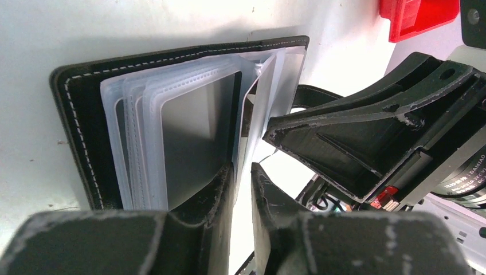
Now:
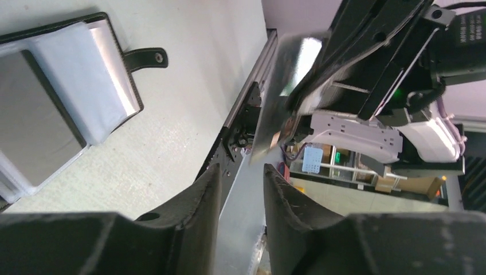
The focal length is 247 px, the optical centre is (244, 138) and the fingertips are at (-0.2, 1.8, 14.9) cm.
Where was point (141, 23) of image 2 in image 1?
[319, 56]
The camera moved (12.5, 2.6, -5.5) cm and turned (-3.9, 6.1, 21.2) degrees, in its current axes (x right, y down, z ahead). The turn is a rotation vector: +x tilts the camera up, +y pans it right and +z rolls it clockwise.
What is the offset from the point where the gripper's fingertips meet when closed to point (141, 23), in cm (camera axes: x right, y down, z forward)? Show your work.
Match in image 1: (319, 56)
Lens distortion: small
Without the rotation = (319, 56) rotated by (3.9, -6.1, -21.2) degrees = (256, 22)
Parallax in x = 256 − 141 = 115 px
Pixels from centre = 256 − 244 = 12 px
Depth = (focal length × move right − pixels from centre × move ahead) ÷ parallax = (247 × 12.5 − 12 × (-5.5)) ÷ 115 = (3087.5 − (-66)) ÷ 115 = 3153.5 ÷ 115 = 27.4 cm
Right of the camera ≈ -11.6 cm
Down from the camera ≈ -13.0 cm
From the fingertips = (right, down, depth) − fingertips = (-11.6, -13.0, 27.4) − (-0.2, 1.8, 14.9) = (-11.4, -14.8, 12.5) cm
Between the fingers? no
